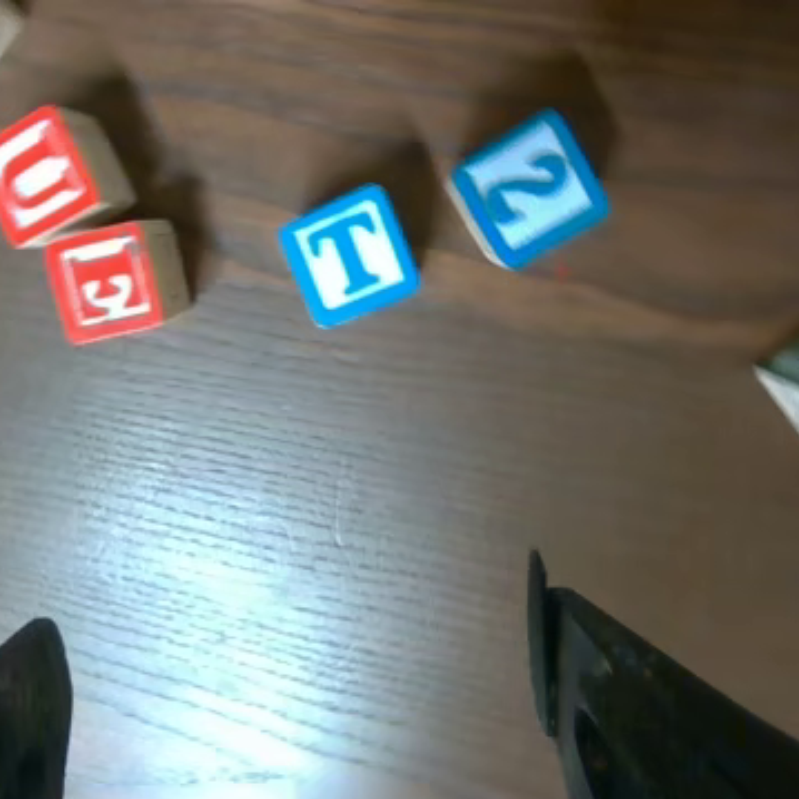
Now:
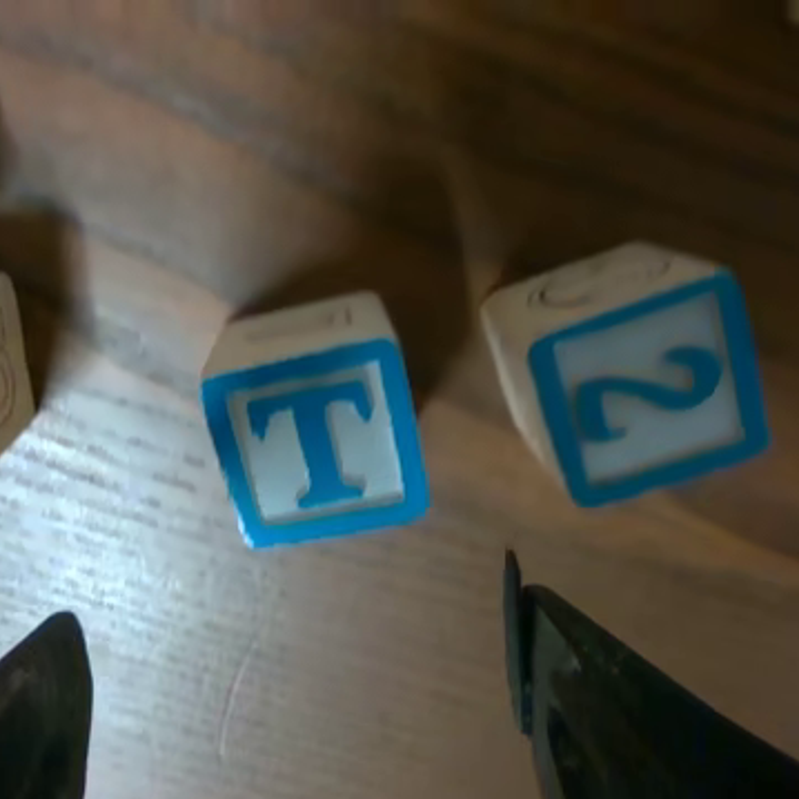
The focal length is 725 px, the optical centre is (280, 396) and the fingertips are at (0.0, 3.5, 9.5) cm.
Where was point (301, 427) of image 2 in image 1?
[338, 246]
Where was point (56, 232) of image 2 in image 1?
[194, 190]
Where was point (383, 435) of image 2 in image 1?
[384, 242]
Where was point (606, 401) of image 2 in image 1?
[506, 196]
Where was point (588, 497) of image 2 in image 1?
[513, 259]
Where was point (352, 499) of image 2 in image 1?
[375, 285]
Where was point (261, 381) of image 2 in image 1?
[311, 222]
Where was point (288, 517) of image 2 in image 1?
[340, 305]
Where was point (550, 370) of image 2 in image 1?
[469, 185]
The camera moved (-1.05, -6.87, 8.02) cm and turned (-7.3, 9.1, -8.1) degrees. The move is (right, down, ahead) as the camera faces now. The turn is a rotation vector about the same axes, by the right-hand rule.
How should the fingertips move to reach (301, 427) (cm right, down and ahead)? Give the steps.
Match in image 1: (338, 246)
Lens distortion: small
Without the rotation = (338, 246) rotated by (7.3, -9.1, 8.1) degrees = (251, 149)
Disparity in y = 149 - 427 = -278 px
Pixels from centre = 149 - 396 = -247 px
Depth = (focal length × move down - pixels from centre × move ahead) / disparity = (725 × (-6.87) - (-247) × 8.02) / (-278) = (-4980.75 - (-1980.94)) / (-278) = -2999.81 / (-278) = 10.8 cm
Right of the camera = (x - centre x) × depth / focal length = (301 - 280) × 10.8 / 725 = 0.3 cm
Down from the camera = (y - centre y) × depth / focal length = (427 - 396) × 10.8 / 725 = 0.5 cm
Offset = (right, down, depth) - fingertips = (0.3, 0.5, 10.8) - (0.0, 3.5, 9.5) = (0.3, -3.0, 1.3) cm
Would closing now pinch that exact spot? no
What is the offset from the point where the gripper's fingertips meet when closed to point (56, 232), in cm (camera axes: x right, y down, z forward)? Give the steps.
Match in image 1: (194, 190)
Lens distortion: small
Without the rotation = (194, 190) rotated by (7.3, -9.1, 8.1) degrees = (107, 58)
Disparity in y = 58 - 232 = -174 px
Pixels from centre = 58 - 396 = -338 px
Depth = (focal length × move down - pixels from centre × move ahead) / disparity = (725 × (-6.87) - (-338) × 8.02) / (-174) = (-4980.75 - (-2710.76)) / (-174) = -2269.99 / (-174) = 13.0 cm
Right of the camera = (x - centre x) × depth / focal length = (56 - 280) × 13.0 / 725 = -4.0 cm
Down from the camera = (y - centre y) × depth / focal length = (232 - 396) × 13.0 / 725 = -2.9 cm
Offset = (right, down, depth) - fingertips = (-4.0, -2.9, 13.0) - (0.0, 3.5, 9.5) = (-4.0, -6.4, 3.5) cm
Would closing now pinch that exact spot? no
